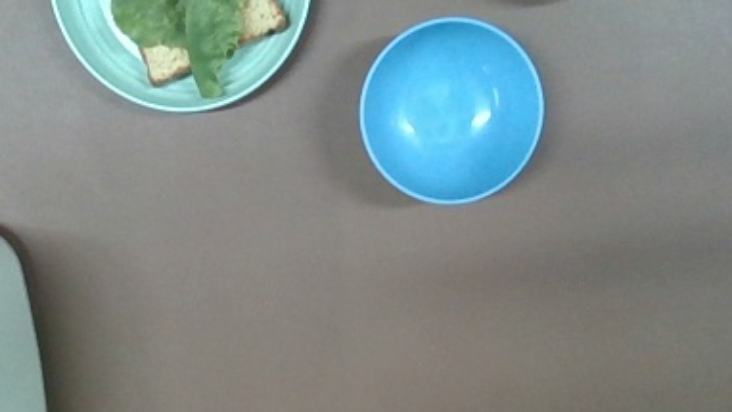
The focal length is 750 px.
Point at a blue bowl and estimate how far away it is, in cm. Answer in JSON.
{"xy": [451, 110], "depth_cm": 58.2}
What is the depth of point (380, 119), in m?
0.57
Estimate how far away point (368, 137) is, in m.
0.55
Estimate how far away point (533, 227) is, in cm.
61.8
